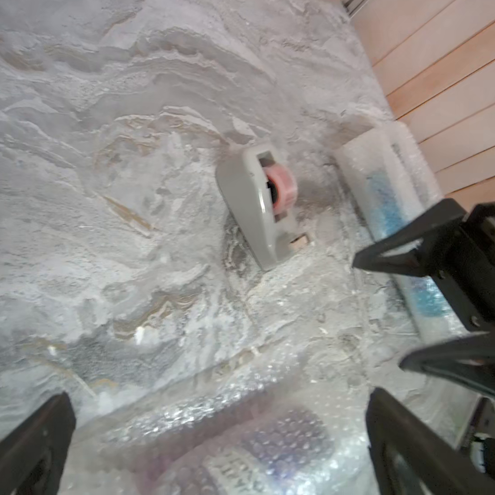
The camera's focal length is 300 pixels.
The distance from the camera to the grey tape dispenser at 257,209 comes out to 295 millimetres.
Measured against the claw, the grey tape dispenser at 257,209 lies right.
